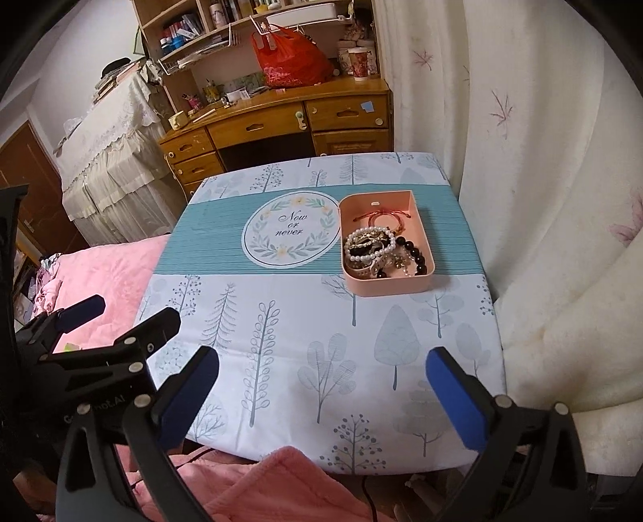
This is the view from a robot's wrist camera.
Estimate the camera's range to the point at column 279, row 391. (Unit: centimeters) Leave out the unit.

30.0

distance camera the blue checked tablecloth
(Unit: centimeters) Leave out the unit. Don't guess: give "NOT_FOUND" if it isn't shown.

NOT_FOUND

